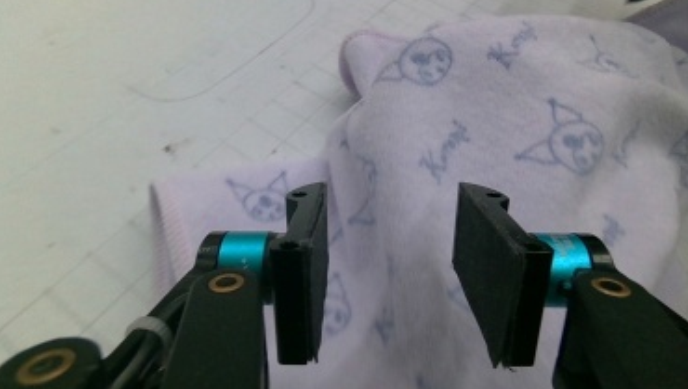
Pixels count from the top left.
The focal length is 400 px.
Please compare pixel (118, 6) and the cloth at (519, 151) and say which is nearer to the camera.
cloth at (519, 151)
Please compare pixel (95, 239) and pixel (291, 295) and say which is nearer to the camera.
pixel (291, 295)
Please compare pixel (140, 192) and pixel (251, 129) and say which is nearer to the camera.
pixel (140, 192)
